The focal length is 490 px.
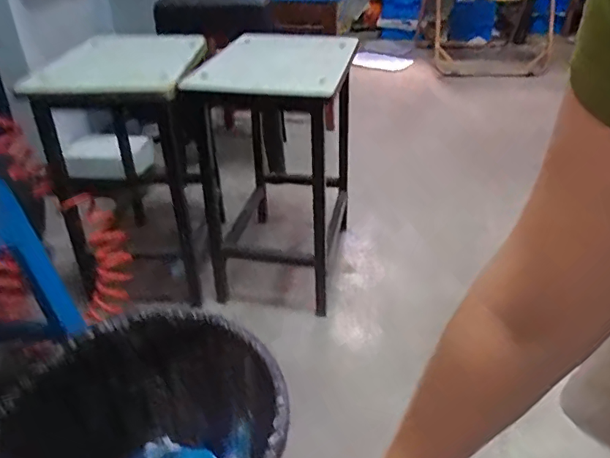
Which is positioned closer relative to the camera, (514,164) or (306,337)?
(306,337)

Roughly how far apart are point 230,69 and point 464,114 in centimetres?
151.0

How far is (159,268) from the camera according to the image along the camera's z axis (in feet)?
3.286

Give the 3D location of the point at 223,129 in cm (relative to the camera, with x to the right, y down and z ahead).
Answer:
(-25.9, -31.5, 155.8)

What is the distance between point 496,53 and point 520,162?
744 mm

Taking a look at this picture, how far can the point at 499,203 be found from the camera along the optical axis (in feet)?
6.423

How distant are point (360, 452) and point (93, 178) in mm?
861

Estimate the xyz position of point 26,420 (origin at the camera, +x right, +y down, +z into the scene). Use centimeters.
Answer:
(-31.7, 21.8, 55.9)

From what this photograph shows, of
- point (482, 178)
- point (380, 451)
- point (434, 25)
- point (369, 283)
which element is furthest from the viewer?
point (434, 25)

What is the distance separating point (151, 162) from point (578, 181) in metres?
1.181

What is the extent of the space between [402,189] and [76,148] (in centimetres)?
118.5

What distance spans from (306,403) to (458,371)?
573 millimetres

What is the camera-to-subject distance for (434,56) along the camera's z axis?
86.03 inches

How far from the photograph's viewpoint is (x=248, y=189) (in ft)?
4.938

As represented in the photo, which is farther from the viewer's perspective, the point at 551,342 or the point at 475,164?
the point at 475,164

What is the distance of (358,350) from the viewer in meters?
0.924

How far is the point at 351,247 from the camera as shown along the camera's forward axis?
1111 mm

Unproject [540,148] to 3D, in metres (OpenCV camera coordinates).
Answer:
(0.970, -0.329, 2.017)

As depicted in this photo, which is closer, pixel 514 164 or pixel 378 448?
pixel 378 448

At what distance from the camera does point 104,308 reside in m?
0.867

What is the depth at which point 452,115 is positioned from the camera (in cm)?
207.3

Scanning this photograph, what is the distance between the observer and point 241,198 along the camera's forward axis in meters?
1.484

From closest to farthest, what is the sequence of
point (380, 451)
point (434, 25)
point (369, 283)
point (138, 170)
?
point (380, 451)
point (369, 283)
point (138, 170)
point (434, 25)
